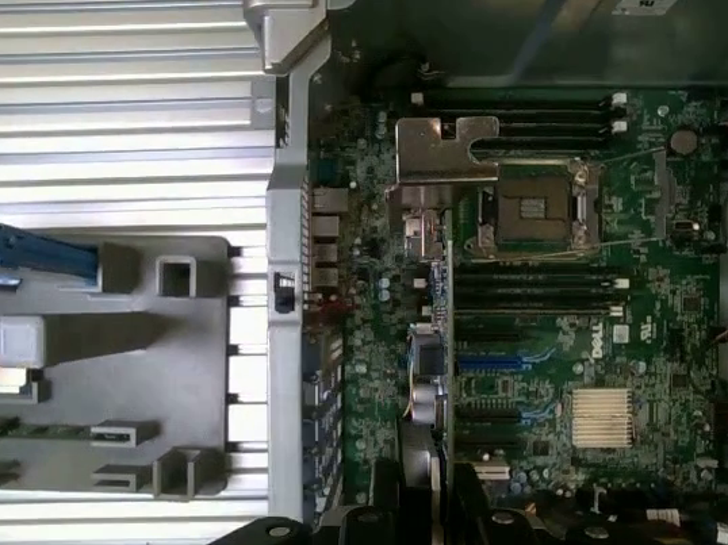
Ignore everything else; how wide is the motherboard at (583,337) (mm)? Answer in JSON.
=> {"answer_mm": 298}
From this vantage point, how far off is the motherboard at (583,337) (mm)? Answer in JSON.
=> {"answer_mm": 402}
